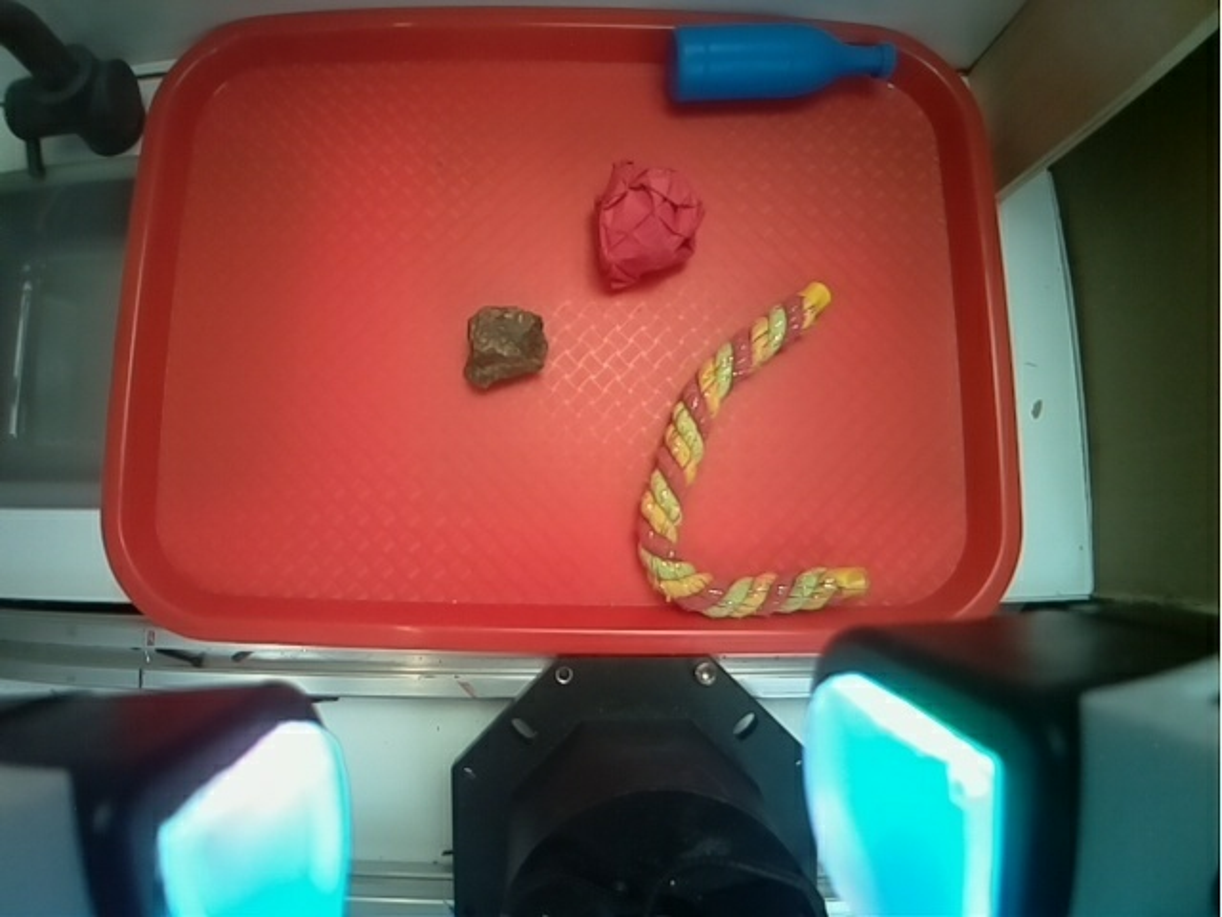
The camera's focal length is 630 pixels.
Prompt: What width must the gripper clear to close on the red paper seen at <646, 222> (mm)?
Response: About 44 millimetres across.

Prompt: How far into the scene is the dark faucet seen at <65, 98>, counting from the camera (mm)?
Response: Close to 266 millimetres.

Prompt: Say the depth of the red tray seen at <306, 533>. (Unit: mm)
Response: 285 millimetres or so.

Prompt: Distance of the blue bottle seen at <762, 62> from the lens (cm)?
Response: Close to 28.6 centimetres.

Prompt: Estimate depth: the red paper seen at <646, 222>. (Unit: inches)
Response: Around 10.3 inches.

